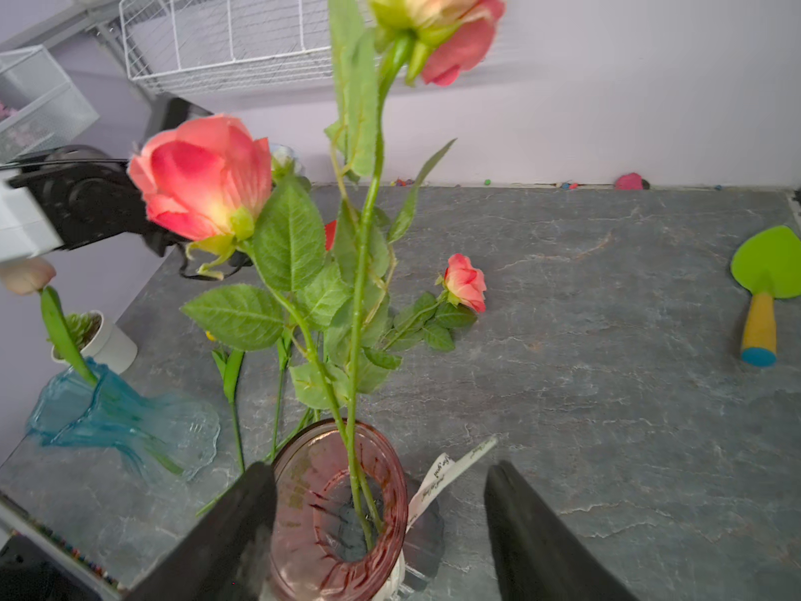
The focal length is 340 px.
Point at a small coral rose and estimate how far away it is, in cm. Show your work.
Pixel: (465, 280)
Endpoints: (445, 273), (485, 290)
Apparent size = √((485 − 445)² + (290 − 273)²) = 43 px
Physical size ≈ 6.1 cm
Distance = focal length × physical size ÷ apparent size = 340 × 6.1 ÷ 43 = 48.2 cm
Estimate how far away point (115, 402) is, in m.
0.35
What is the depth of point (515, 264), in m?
0.54
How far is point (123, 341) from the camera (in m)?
0.61
